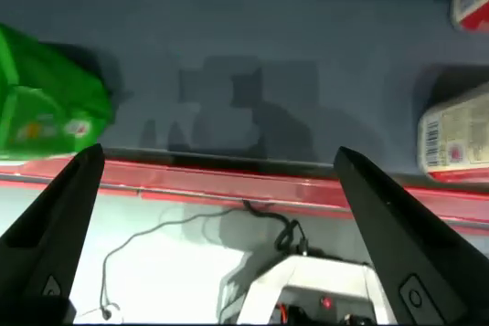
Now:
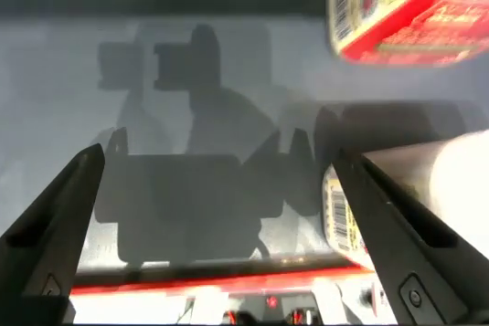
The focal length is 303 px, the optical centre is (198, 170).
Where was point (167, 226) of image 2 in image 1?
[308, 136]
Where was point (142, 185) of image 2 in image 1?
[293, 105]
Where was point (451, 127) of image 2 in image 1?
out of view
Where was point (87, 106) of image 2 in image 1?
[260, 46]
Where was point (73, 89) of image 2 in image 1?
[252, 33]
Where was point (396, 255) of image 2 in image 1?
on the gripper
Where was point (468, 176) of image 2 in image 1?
out of view
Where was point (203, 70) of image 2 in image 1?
[347, 28]
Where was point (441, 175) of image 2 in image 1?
out of view
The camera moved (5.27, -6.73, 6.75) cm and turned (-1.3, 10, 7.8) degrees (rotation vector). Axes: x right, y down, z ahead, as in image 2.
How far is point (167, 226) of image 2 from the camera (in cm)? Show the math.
In image 1: (308, 136)
Lens distortion: small
Corrected for the turn = (308, 136) rotated by (1.3, -10, -7.8) degrees = (246, 120)
Disparity in y = 120 − 226 = -106 px
Pixels from centre = 120 − 170 = -50 px
Depth = (focal length × move down − pixels from centre × move ahead) ÷ disparity = (303 × (-6.73) − (-50) × 6.75) ÷ (-106) = (-2039.19 − (-337.5)) ÷ (-106) = -1701.69 ÷ (-106) = 16.1 cm
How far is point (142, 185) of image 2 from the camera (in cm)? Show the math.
In image 1: (293, 105)
Lens distortion: small
Corrected for the turn = (293, 105) rotated by (1.3, -10, -7.8) degrees = (228, 92)
Disparity in y = 92 − 185 = -93 px
Pixels from centre = 92 − 170 = -78 px
Depth = (focal length × move down − pixels from centre × move ahead) ÷ disparity = (303 × (-6.73) − (-78) × 6.75) ÷ (-93) = (-2039.19 − (-526.5)) ÷ (-93) = -1512.69 ÷ (-93) = 16.3 cm
